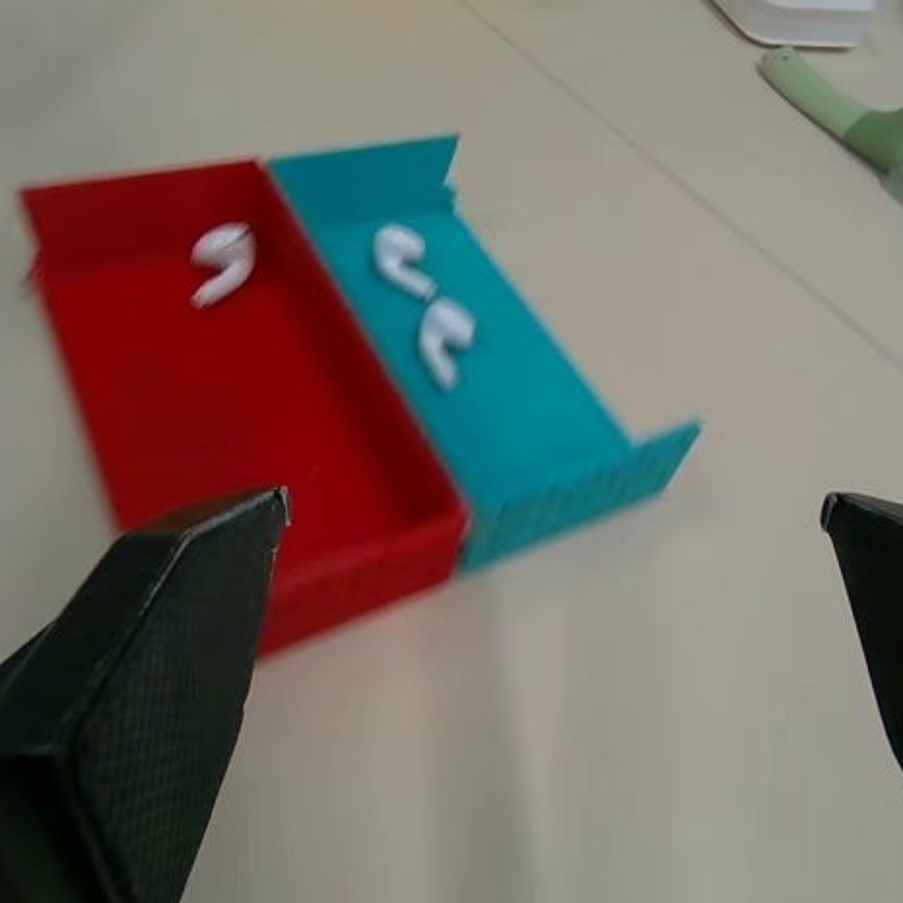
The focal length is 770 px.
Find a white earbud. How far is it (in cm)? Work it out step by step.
Position in the image: (228, 247)
Opposite edges: (223, 226), (223, 296)
Apparent size = 296 - 226 = 70 px
True size ≈ 2.7 cm
Distance from the camera = focal length · true size / apparent size = 770 · 2.7 / 70 = 29.7 cm
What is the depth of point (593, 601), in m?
0.241
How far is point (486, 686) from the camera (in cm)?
21.8
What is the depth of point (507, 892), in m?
0.187
